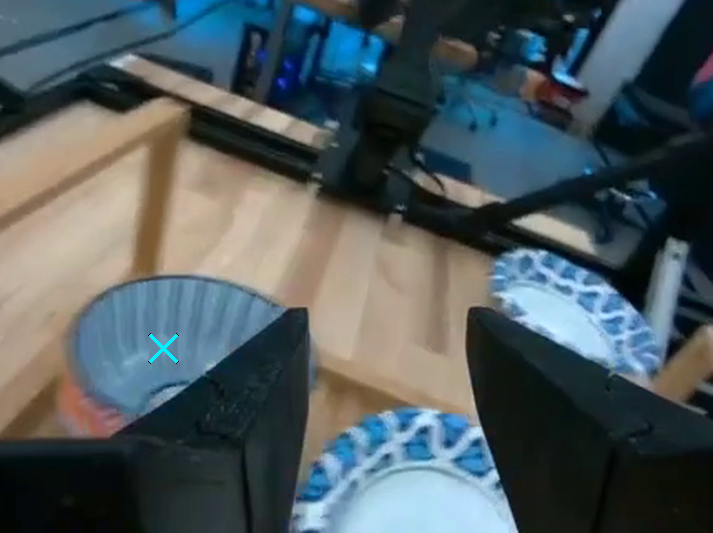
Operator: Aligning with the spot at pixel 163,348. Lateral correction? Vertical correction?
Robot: To aim the arm at the spot at pixel 163,348, jog it 10.8 centimeters left and 10.2 centimeters down.
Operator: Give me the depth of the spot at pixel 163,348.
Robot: The camera sees the spot at pixel 163,348 at a depth of 29.6 centimeters.
